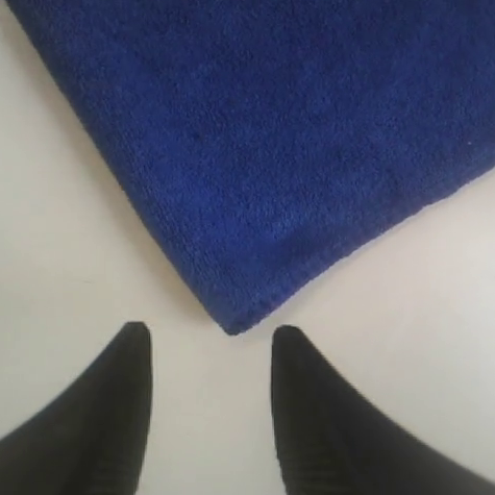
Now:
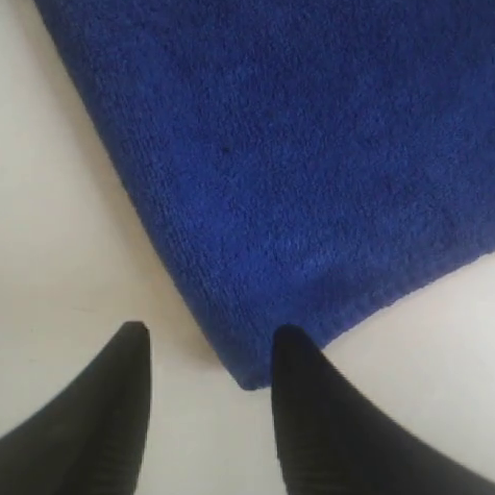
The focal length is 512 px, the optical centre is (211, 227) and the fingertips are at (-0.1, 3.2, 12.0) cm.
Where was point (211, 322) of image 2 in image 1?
[196, 280]
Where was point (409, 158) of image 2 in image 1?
[354, 129]
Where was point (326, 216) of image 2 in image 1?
[287, 184]
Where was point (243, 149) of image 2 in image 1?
[211, 133]
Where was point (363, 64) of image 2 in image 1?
[306, 52]
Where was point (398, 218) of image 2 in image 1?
[349, 181]
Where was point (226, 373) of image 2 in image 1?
[213, 323]
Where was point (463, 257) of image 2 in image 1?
[408, 209]
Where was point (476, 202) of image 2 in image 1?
[416, 161]
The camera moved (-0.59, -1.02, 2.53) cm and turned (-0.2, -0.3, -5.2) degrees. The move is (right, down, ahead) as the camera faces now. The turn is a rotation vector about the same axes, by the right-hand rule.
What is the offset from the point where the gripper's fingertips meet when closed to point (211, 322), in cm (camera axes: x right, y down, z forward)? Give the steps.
Same point in image 1: (196, 280)
Lens distortion: small
Corrected for the turn = (196, 280) rotated by (0.2, 0.3, 5.2) degrees = (194, 277)
Disparity in y = 277 - 322 = -45 px
Pixels from centre = 277 - 227 = 50 px
Depth = (focal length * move down - pixels from centre * move ahead) / disparity = (512 * (-1.02) - 50 * 2.53) / (-45) = (-522.24 - 126.5) / (-45) = -648.74 / (-45) = 14.4 cm
Right of the camera = (x - centre x) * depth / focal length = (211 - 211) * 14.4 / 512 = 0.0 cm
Down from the camera = (y - centre y) * depth / focal length = (322 - 227) * 14.4 / 512 = 2.7 cm
Offset = (right, down, depth) - fingertips = (0.0, 2.7, 14.4) - (-0.1, 3.2, 12.0) = (0.1, -0.5, 2.4) cm
Between the fingers? no
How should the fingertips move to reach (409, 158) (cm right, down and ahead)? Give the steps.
Same point in image 1: (354, 129)
Lens distortion: small
Corrected for the turn = (354, 129) rotated by (0.2, 0.3, 5.2) degrees = (365, 141)
Disparity in x = 365 - 409 = -44 px
Pixels from centre = 365 - 211 = 154 px
Depth = (focal length * move right - pixels from centre * move ahead) / disparity = (512 * (-0.59) - 154 * 2.53) / (-44) = (-302.08 - 389.62) / (-44) = -691.7 / (-44) = 15.7 cm
Right of the camera = (x - centre x) * depth / focal length = (409 - 211) * 15.7 / 512 = 6.1 cm
Down from the camera = (y - centre y) * depth / focal length = (158 - 227) * 15.7 / 512 = -2.1 cm
Offset = (right, down, depth) - fingertips = (6.1, -2.1, 15.7) - (-0.1, 3.2, 12.0) = (6.2, -5.3, 3.7) cm
Between the fingers? no
